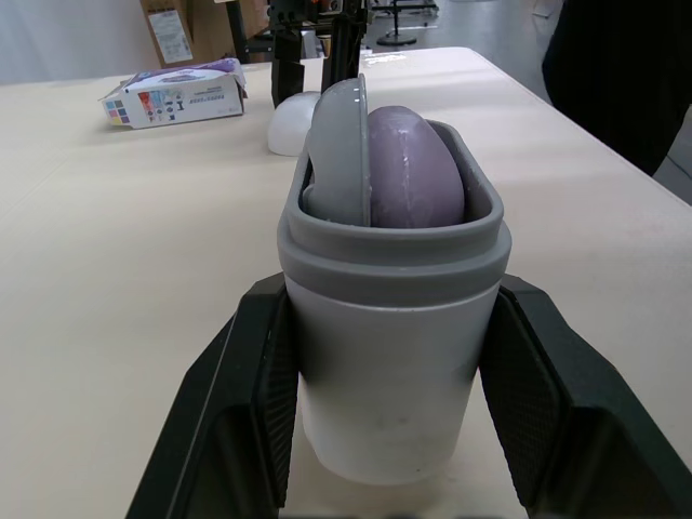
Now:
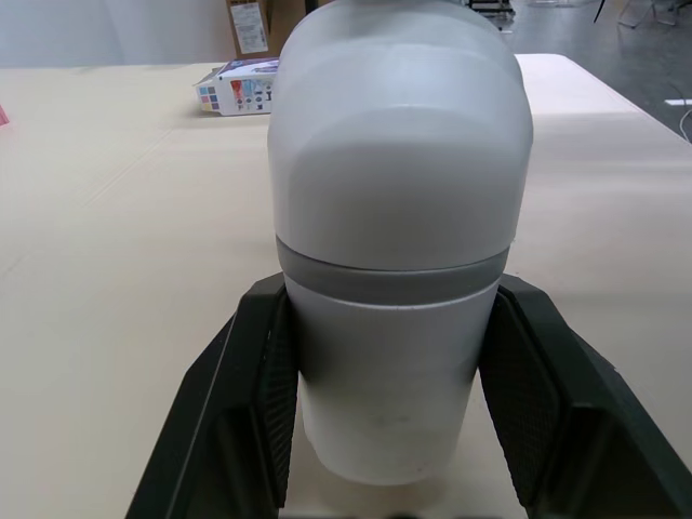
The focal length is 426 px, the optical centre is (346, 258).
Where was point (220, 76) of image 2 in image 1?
[126, 88]
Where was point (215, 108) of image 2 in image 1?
[125, 122]
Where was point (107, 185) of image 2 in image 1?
[7, 211]
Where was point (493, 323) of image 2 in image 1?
on the gripper
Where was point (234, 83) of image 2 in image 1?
[141, 95]
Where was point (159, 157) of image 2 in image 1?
[66, 177]
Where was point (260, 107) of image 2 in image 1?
[172, 118]
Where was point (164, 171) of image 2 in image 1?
[72, 191]
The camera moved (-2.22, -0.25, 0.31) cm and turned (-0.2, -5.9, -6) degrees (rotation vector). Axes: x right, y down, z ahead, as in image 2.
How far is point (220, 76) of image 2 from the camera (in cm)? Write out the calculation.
In image 1: (126, 88)
Lens distortion: small
With the camera's turn undone = (126, 88) rotated by (0.2, 5.9, 6) degrees = (196, 75)
Shift in x = 196 - 220 = -24 px
Pixels from centre = 196 - 346 = -150 px
Depth = (focal length * move right - pixels from centre * move ahead) / shift = (426 * (-2.22) - (-150) * 0.31) / (-24) = (-945.72 - (-46.5)) / (-24) = -899.22 / (-24) = 37.5 cm
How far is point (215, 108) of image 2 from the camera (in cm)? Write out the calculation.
In image 1: (125, 122)
Lens distortion: small
With the camera's turn undone = (125, 122) rotated by (0.2, 5.9, 6) degrees = (192, 107)
Shift in x = 192 - 215 = -23 px
Pixels from centre = 192 - 346 = -154 px
Depth = (focal length * move right - pixels from centre * move ahead) / shift = (426 * (-2.22) - (-154) * 0.31) / (-23) = (-945.72 - (-47.74)) / (-23) = -897.98 / (-23) = 39.0 cm
